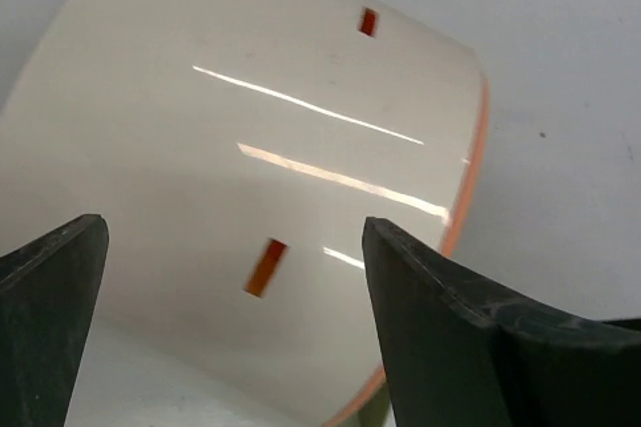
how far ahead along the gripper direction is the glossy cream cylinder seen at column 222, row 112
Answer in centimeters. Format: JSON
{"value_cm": 5.2}
